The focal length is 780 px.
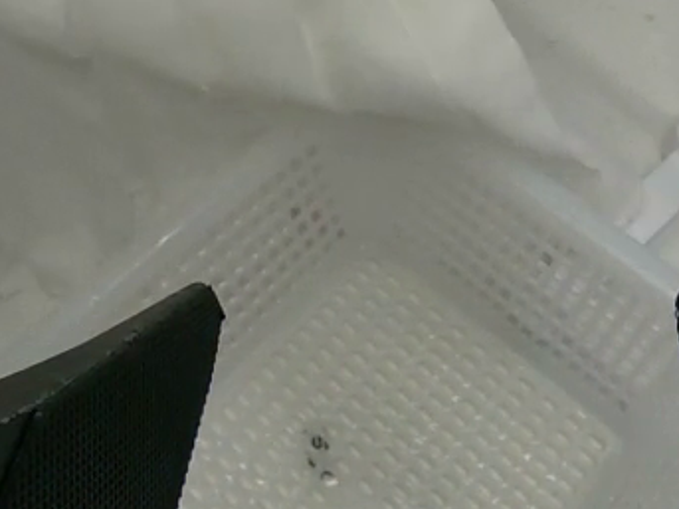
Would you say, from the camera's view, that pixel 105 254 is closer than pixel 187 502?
No

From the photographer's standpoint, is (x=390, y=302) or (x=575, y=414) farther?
(x=390, y=302)

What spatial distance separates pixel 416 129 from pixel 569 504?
206 mm

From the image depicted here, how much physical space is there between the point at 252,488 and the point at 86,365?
0.318 m

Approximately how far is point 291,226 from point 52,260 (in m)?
0.135

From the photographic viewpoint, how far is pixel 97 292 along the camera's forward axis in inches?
13.91

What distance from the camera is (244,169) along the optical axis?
0.376 m

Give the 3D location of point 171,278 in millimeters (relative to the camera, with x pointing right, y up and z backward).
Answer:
(-76, -10, -373)

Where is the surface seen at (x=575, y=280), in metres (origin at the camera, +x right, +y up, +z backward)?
(0.115, -0.013, -0.371)

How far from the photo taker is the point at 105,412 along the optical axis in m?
0.110

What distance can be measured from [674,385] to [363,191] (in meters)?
0.189

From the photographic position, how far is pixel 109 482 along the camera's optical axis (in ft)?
0.368

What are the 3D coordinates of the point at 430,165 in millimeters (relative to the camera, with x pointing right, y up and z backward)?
(47, 46, -396)

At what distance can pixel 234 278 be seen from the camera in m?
0.404

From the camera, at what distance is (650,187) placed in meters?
0.459

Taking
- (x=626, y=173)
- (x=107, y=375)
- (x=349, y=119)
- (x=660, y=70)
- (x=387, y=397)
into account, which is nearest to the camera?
(x=107, y=375)

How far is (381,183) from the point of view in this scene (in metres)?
0.424

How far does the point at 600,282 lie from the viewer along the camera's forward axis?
1.183 feet

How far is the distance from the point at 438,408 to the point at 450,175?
0.126 meters

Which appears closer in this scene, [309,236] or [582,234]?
[582,234]

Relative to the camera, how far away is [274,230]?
406mm

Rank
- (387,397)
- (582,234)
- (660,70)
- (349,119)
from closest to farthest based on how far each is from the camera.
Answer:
1. (582,234)
2. (349,119)
3. (387,397)
4. (660,70)

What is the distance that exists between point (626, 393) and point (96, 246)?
0.291 metres
